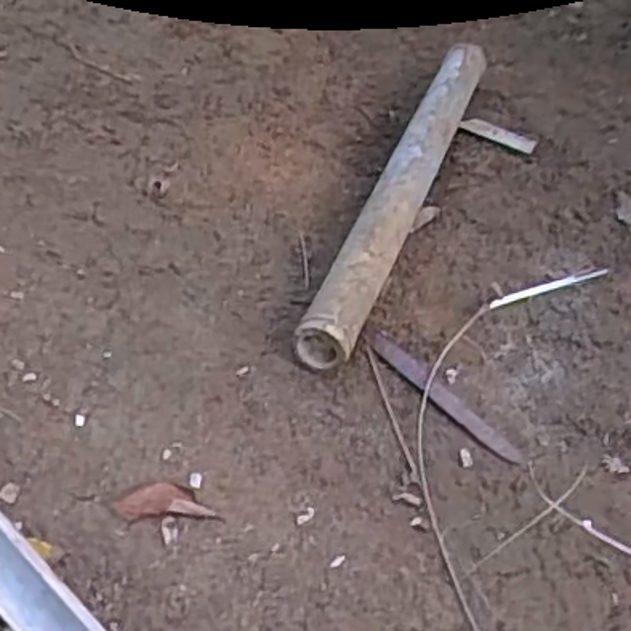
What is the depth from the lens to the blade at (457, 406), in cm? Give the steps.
Edges: (373, 336), (521, 463)
True size parallel to the image plane ~ 19.1 cm
Size in pixels = sqrt((521 - 373)**2 + (463 - 336)**2) = 195 px
Focal length ~ 910 px
Distance = focal length * true size / size in pixels = 910 * 19.1 / 195 = 89.1 cm
